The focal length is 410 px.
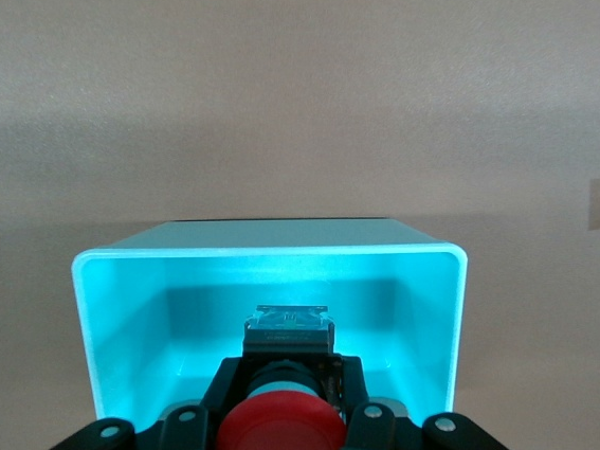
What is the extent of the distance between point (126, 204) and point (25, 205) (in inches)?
1.98

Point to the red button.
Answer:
[283,438]

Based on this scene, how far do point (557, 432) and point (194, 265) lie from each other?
0.25 meters

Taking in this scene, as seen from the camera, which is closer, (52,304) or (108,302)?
(108,302)

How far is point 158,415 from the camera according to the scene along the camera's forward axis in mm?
210

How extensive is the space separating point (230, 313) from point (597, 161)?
0.22 metres

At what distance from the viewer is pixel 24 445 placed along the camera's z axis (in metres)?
0.25

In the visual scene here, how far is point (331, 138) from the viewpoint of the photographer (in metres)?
0.21

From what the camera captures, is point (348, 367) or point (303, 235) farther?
point (303, 235)

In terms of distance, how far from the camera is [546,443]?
258 mm

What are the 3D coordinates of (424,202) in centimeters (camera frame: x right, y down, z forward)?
(6.7, -1.2, 21.7)

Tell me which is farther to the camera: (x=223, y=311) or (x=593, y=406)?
(x=593, y=406)

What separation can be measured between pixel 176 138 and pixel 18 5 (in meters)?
0.09

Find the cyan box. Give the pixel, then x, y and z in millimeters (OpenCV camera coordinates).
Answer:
(441, 317), at (59, 38, 167)

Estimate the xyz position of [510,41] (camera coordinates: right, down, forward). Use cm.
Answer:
(10.5, -9.1, 19.8)

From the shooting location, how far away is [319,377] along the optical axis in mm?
147

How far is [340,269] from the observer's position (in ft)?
0.74

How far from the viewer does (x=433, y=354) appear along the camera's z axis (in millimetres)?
178

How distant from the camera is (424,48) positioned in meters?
0.20
